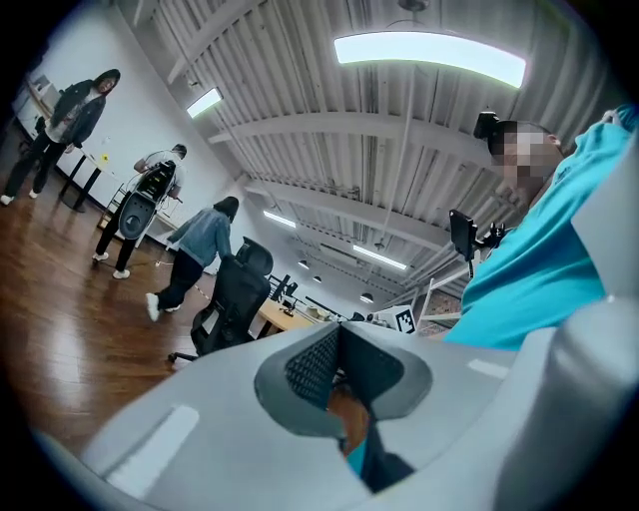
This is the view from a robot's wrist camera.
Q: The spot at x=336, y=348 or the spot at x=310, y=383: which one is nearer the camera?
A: spot at x=310, y=383
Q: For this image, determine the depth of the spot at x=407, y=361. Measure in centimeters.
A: 5.5
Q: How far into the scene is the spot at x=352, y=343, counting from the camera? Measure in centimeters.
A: 8.6
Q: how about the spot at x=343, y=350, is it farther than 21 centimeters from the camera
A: no
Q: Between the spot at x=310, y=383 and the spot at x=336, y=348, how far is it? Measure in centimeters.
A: 3.1
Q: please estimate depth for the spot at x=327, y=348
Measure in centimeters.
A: 8.5
